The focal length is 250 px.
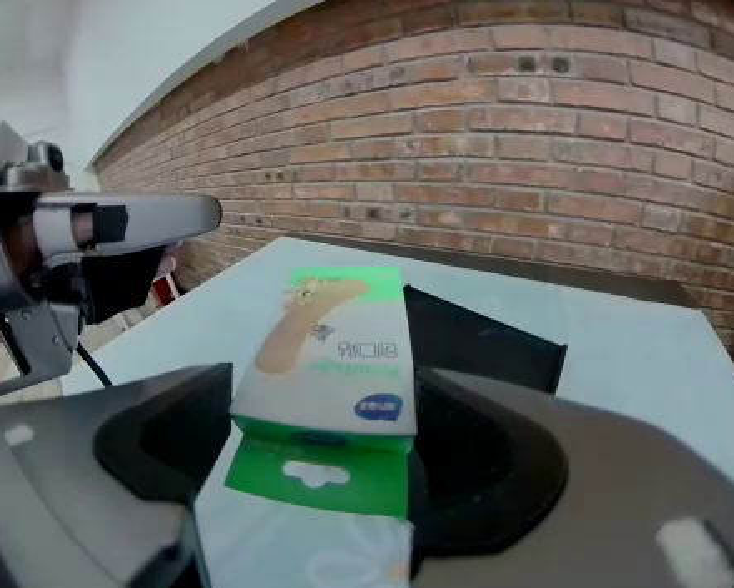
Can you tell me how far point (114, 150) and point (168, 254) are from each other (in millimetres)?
2598

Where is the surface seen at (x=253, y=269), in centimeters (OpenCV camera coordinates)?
(-30.8, -6.2, 64.0)

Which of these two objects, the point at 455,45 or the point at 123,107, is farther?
the point at 123,107

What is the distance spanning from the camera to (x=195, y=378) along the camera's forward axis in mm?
67

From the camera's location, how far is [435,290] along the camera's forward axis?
20.48 inches

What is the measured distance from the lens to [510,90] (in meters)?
0.39

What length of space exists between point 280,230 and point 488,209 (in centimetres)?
69.7

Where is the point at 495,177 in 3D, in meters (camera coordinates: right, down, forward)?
(0.295, -0.247, 0.505)

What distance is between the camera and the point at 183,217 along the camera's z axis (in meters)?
0.11

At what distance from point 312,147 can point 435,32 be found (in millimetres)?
441

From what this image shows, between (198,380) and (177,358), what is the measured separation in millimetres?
432

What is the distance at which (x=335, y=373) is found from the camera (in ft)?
0.31

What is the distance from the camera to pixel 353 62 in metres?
0.46

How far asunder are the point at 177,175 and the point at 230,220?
49.4 centimetres

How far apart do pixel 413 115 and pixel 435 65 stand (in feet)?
0.40

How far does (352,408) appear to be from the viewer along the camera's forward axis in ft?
0.28

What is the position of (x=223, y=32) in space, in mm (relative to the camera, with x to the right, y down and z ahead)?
(-361, -690, 376)

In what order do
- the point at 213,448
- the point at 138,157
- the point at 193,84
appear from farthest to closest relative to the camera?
the point at 138,157 → the point at 193,84 → the point at 213,448

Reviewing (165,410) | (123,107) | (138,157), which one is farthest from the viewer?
(138,157)

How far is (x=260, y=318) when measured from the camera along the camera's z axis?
18.64 inches

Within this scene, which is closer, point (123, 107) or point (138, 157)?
point (123, 107)

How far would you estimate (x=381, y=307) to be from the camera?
11.4 cm

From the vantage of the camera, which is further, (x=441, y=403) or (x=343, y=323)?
(x=343, y=323)
